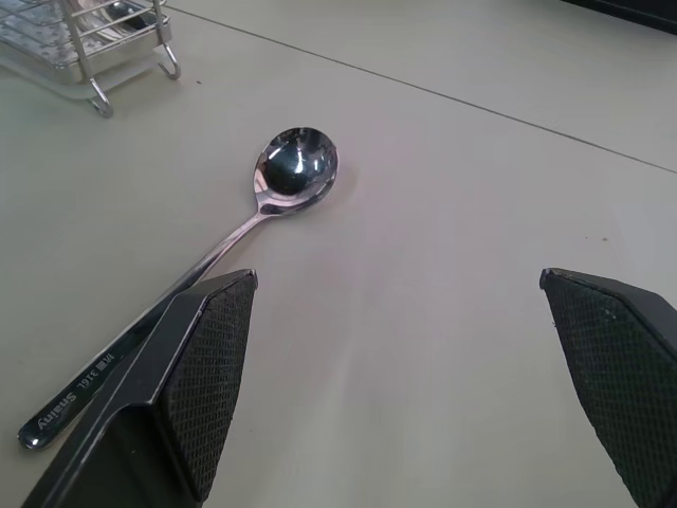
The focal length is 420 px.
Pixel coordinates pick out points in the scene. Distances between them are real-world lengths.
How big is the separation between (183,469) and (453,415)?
114mm

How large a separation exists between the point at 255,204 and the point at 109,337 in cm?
9.0

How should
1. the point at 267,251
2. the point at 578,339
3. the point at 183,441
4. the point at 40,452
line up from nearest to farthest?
the point at 183,441 < the point at 578,339 < the point at 40,452 < the point at 267,251

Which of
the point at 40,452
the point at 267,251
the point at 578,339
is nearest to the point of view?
the point at 578,339

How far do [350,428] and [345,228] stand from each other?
3.78 inches

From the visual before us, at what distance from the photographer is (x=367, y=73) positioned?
1.027 feet

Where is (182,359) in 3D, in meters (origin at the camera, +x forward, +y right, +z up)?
(0.064, -0.023, -0.016)

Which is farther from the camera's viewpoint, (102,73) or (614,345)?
(102,73)

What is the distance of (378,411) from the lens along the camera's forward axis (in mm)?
154

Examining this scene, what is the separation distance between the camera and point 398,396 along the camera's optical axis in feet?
0.518

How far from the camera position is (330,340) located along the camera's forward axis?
0.170m

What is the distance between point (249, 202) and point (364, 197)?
0.200 ft

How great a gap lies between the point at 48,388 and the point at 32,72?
0.205 meters

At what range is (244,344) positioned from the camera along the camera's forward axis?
3.72 inches

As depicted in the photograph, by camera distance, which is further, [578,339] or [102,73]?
[102,73]

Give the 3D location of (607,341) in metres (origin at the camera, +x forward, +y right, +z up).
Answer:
(0.077, 0.051, -0.016)

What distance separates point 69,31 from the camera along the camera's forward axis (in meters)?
0.229

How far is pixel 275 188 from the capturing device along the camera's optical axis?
212mm

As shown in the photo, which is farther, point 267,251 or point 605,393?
point 267,251

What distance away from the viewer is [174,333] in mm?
68

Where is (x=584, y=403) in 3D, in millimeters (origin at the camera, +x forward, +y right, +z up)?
(85, 52, -31)

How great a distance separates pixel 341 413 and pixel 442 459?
1.50 inches

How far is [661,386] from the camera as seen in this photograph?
0.064 metres
